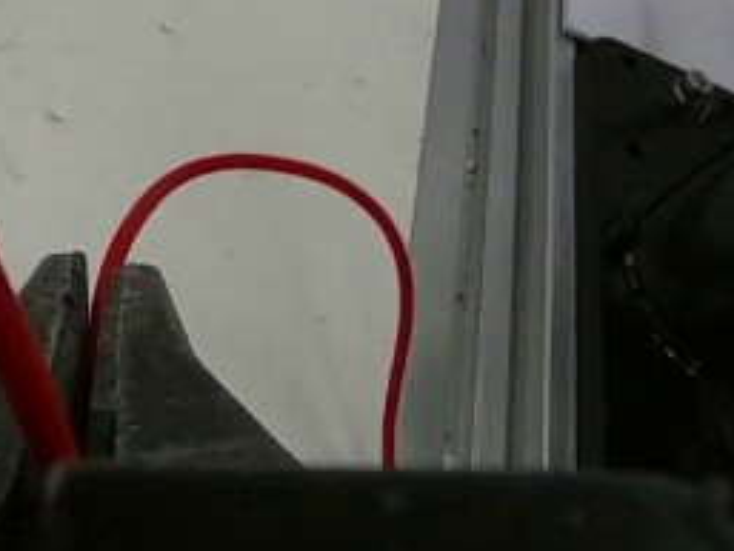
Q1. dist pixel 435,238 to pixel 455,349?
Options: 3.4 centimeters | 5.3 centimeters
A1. 3.4 centimeters

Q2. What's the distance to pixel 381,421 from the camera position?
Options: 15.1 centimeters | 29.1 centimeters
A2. 29.1 centimeters

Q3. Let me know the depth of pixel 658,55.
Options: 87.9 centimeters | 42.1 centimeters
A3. 42.1 centimeters

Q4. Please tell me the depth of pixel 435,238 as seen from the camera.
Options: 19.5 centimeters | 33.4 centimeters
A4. 33.4 centimeters

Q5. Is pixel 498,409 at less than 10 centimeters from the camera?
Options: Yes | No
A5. No

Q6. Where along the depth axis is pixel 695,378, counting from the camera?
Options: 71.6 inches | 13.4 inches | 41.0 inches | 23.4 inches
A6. 13.4 inches

